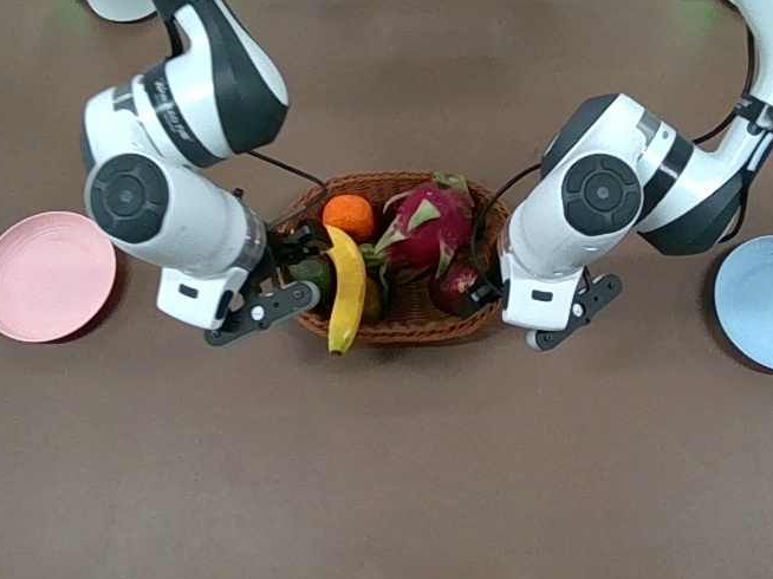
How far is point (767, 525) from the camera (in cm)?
100.2
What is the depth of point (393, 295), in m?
1.103
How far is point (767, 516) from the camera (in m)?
1.005
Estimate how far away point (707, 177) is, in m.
0.701
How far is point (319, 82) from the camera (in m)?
1.244
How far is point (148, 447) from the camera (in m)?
1.050
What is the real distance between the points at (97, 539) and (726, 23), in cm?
120.7
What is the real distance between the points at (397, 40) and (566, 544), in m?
0.800
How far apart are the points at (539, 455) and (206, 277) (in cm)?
53.4
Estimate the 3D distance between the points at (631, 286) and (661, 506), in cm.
30.0
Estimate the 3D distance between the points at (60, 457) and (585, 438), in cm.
70.6
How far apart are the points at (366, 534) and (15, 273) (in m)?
0.637
